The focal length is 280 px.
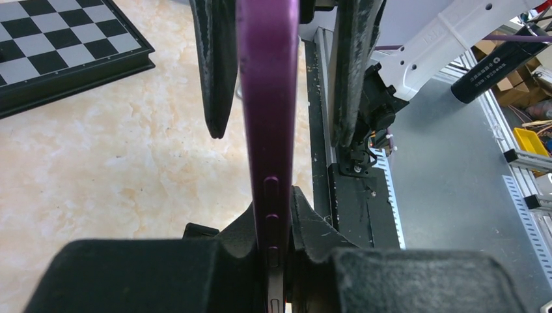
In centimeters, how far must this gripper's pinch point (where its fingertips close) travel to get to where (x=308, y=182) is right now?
33.9

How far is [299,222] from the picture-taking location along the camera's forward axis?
9.6 centimetres

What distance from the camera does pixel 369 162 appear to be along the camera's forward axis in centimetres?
53.2

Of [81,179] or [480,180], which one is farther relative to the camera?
[480,180]

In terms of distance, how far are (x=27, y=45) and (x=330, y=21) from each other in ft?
1.97

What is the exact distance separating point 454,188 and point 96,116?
681 millimetres

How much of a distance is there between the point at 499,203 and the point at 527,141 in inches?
91.04

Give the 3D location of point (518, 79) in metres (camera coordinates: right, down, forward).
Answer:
(2.161, -0.701, 2.525)

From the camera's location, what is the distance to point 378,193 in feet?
1.70

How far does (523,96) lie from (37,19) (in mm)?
3492

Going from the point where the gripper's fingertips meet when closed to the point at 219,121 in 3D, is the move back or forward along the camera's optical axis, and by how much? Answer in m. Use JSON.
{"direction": "back", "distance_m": 0.042}

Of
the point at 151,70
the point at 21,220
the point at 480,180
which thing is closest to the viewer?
the point at 21,220

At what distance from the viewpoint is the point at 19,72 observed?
0.37m

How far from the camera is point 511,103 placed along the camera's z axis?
8.586ft

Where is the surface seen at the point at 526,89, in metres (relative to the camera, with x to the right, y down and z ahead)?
(2.210, -0.601, 2.500)

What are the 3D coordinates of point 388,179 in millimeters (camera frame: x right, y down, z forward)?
(211, 45, 546)

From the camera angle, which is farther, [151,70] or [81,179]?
[151,70]

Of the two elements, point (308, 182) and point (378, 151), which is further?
point (378, 151)

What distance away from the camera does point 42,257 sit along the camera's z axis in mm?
314

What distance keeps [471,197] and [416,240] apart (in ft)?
0.68

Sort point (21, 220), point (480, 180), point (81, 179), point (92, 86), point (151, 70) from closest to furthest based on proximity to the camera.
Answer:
point (21, 220) < point (81, 179) < point (92, 86) < point (151, 70) < point (480, 180)

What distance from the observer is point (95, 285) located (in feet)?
0.10

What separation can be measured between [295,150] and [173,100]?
22.6cm

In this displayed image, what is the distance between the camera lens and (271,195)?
6.8cm

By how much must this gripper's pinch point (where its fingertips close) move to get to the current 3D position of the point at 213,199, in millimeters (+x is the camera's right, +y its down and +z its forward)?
(-98, 43, 265)

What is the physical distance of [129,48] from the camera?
0.45m

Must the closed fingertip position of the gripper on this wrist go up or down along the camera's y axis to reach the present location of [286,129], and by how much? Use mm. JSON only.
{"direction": "up", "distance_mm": 25}
